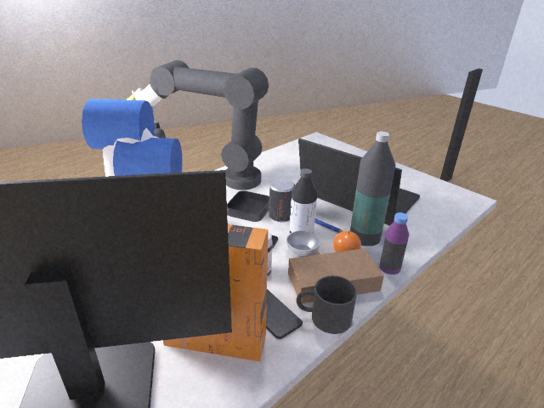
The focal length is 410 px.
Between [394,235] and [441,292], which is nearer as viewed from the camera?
[394,235]

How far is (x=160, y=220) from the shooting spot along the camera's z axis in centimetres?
59.1

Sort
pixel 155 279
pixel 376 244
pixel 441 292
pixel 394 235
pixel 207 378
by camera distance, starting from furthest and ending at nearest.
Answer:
1. pixel 441 292
2. pixel 376 244
3. pixel 394 235
4. pixel 207 378
5. pixel 155 279

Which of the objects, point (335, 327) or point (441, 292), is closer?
point (335, 327)

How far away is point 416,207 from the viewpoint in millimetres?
1310

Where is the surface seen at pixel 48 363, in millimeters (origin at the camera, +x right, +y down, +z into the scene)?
(-423, 302, 782)

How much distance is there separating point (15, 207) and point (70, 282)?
0.430ft

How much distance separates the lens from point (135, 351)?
2.656 ft

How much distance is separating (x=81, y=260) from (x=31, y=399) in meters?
0.316

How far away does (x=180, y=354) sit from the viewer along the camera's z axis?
0.817m

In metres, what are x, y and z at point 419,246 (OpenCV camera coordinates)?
(0.407, 0.116, 1.139)

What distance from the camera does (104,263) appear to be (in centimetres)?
61.4

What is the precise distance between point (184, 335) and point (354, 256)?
47.3 centimetres

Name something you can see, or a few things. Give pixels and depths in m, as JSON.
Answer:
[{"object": "bottle", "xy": [394, 245], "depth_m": 0.989}, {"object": "can", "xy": [280, 200], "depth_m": 1.178}, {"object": "mug", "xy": [329, 312], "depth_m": 0.841}, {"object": "box", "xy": [338, 265], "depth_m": 0.984}]

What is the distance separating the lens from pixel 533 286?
7.138 ft

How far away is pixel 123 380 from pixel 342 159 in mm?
778

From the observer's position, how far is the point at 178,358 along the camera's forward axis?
2.658ft

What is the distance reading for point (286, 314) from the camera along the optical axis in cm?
90.2
